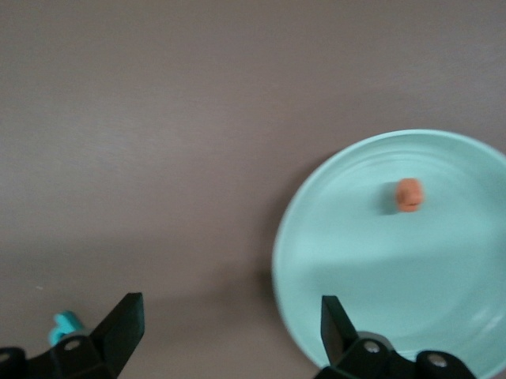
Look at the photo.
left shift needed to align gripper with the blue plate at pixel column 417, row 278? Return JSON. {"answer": false}
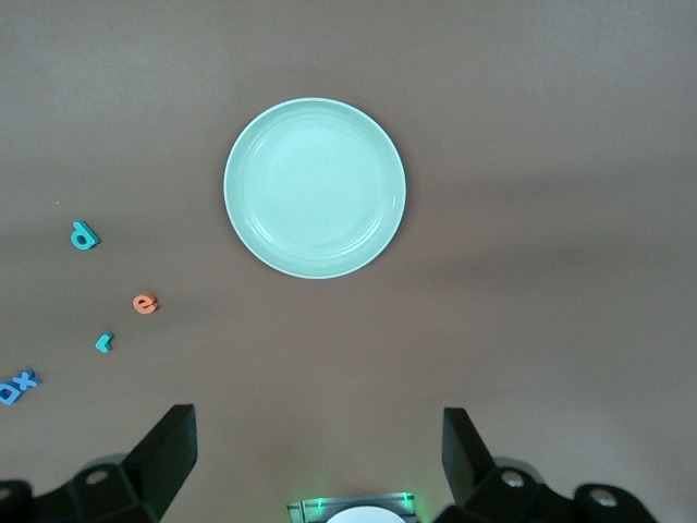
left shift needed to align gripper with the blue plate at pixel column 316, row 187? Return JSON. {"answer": true}
